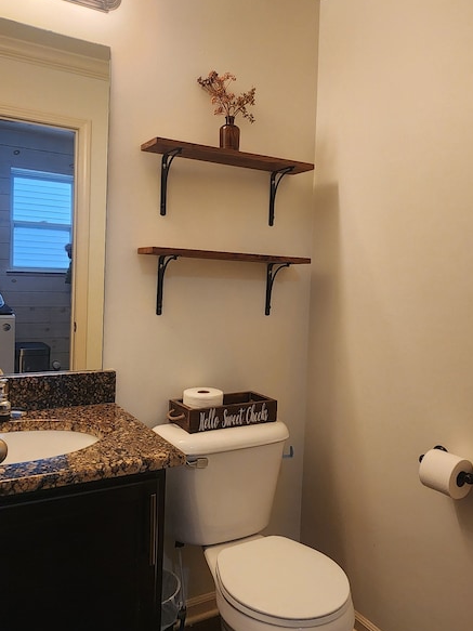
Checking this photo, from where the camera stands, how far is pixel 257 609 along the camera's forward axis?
4.54ft

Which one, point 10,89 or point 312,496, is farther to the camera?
point 312,496

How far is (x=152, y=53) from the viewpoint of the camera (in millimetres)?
1819

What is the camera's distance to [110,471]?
1264 mm

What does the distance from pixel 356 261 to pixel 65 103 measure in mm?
1140

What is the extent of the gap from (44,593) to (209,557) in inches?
24.8

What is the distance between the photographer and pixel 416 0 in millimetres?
1706

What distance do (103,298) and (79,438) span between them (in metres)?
0.48

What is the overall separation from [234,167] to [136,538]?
1325 millimetres

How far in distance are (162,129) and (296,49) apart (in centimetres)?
69

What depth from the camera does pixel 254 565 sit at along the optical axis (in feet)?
5.19

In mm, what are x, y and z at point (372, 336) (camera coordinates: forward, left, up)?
(1912, -500, -75)

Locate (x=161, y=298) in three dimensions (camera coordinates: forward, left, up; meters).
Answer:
(1.89, 0.26, 0.06)

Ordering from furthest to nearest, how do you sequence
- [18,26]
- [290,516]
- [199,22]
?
[290,516] → [199,22] → [18,26]

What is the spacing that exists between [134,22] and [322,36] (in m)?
0.80

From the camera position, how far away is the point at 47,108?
5.42 feet

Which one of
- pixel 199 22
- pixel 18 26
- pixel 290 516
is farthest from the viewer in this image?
pixel 290 516

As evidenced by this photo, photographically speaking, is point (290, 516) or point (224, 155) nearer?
point (224, 155)

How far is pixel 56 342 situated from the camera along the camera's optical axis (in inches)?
67.9

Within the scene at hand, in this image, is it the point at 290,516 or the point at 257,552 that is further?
the point at 290,516

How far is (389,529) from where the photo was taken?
183 centimetres

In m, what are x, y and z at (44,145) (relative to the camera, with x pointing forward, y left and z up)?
(1.66, 0.59, 0.53)

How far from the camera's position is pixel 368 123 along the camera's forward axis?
192cm
